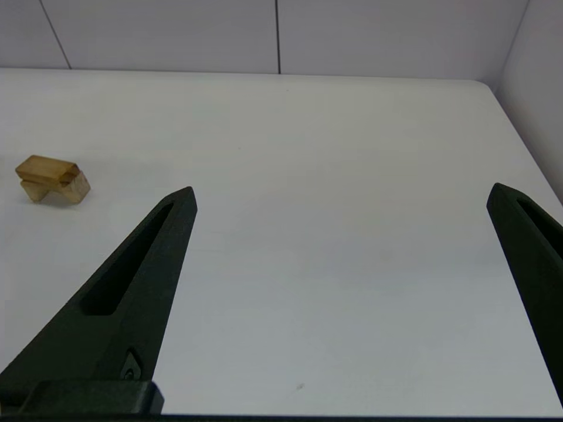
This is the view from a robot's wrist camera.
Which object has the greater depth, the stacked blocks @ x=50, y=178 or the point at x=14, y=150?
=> The point at x=14, y=150 is more distant.
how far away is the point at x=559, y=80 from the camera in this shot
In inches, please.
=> 18.9 in or so.
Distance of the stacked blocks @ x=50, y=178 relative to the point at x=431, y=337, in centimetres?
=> roughly 42.3 cm
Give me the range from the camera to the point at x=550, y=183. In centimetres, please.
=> About 48.7 cm from the camera.
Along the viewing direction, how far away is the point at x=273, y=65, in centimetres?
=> Approximately 67.9 cm.
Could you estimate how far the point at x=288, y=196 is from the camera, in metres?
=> I'd say 0.444 m.
